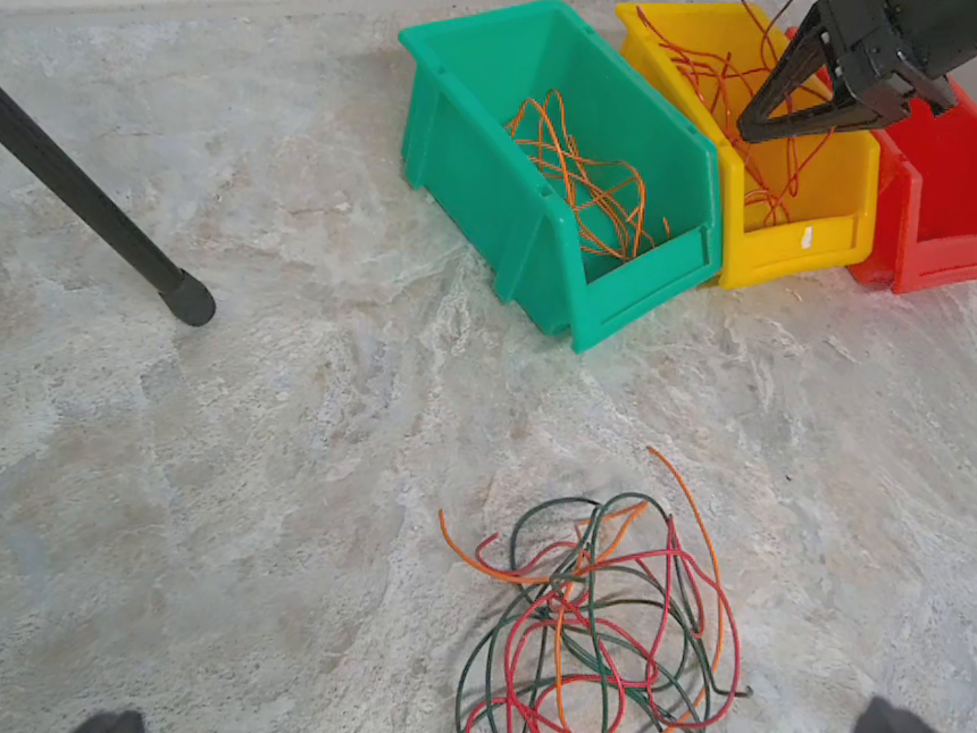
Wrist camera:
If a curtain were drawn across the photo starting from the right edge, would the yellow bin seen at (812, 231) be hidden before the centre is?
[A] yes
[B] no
A
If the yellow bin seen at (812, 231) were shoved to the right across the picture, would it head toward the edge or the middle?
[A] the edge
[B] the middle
A
